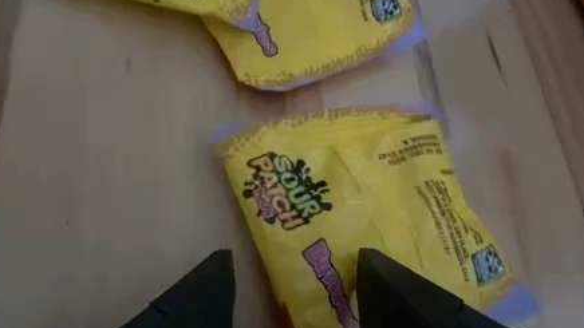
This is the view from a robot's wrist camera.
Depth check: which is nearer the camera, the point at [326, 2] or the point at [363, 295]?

the point at [363, 295]

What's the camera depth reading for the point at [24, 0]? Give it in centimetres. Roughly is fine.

roughly 12 cm

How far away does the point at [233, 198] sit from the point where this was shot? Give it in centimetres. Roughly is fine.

roughly 12 cm

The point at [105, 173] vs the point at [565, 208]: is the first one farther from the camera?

no

